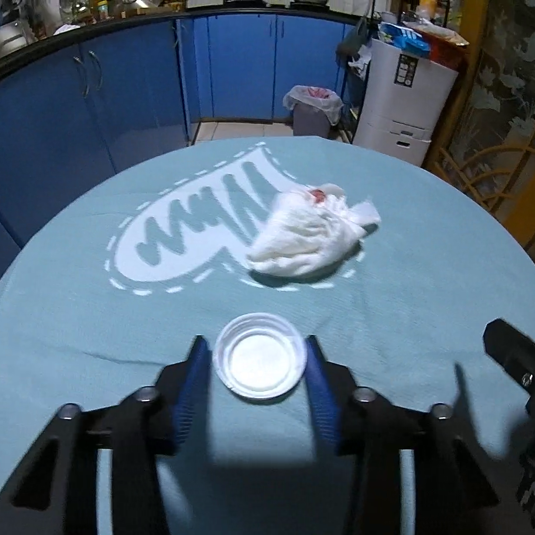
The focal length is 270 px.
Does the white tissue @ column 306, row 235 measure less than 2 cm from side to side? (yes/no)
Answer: No
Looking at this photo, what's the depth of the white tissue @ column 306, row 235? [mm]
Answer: It's about 139 mm away.
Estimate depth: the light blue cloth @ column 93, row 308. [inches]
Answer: The light blue cloth @ column 93, row 308 sits about 5 in away.
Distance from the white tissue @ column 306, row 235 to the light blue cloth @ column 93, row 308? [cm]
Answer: approx 13 cm
